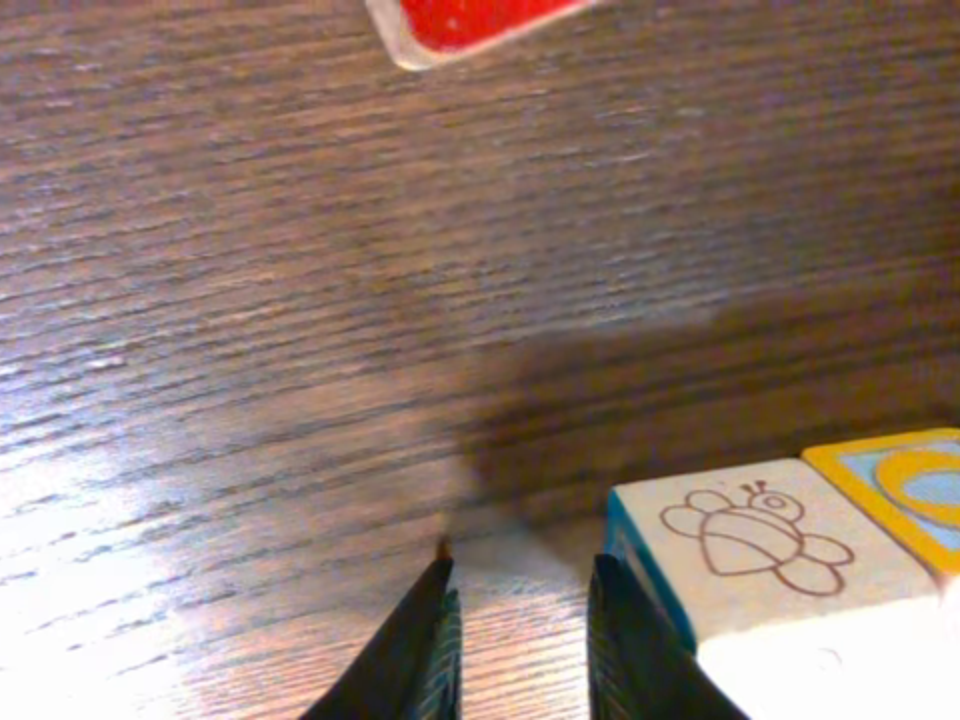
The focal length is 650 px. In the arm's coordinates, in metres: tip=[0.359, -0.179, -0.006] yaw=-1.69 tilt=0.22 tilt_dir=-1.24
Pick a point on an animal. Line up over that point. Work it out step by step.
Animal: pixel (753, 539)
Where the gripper would land: (517, 570)
Error right in the picture ≈ 0.028 m
Error up in the picture ≈ 0.014 m
Picture right, in the arm's axes = (cos(yaw), sin(yaw)) = (cos(-1.69), sin(-1.69)) = (-0.119, -0.993)
Picture up, in the arm's axes = (-sin(yaw), cos(yaw)) = (0.993, -0.119)
Move = error right × picture right + error up × picture up = 0.028 × (-0.119, -0.993) + 0.014 × (0.993, -0.119) = (0.011, -0.029) m
Goal = tip + move = (0.359, -0.179) + (0.011, -0.029) = (0.370, -0.208) m
Distance to move = √(0.011² + (-0.029)²) = 0.031 m
Lined up to begin with (within 0.02 m)? 0.031 ≥ 0.02, so no
